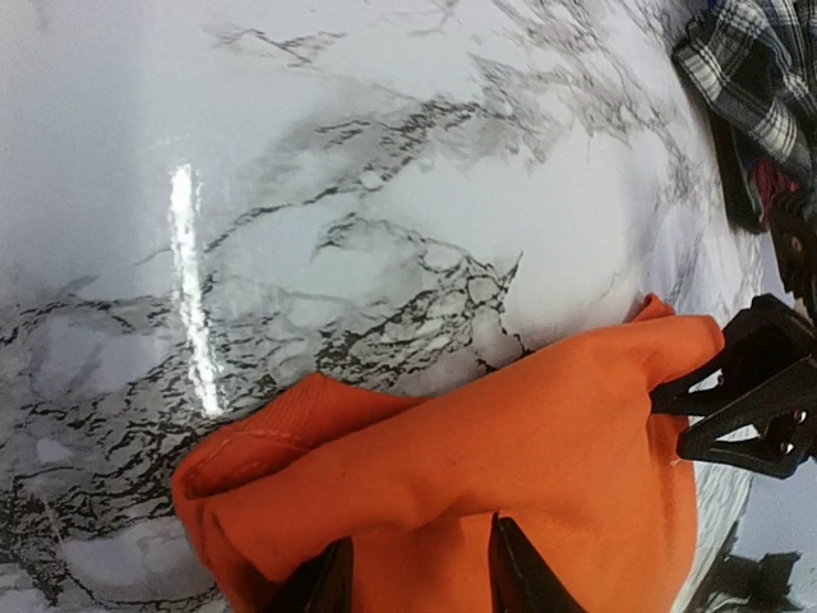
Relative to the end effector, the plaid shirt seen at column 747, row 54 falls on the right.
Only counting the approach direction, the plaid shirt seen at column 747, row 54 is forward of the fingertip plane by 8.9 in.
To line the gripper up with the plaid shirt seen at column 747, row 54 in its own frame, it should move 10.1 in to the right and 7.0 in up.
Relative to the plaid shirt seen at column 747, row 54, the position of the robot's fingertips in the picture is lower.
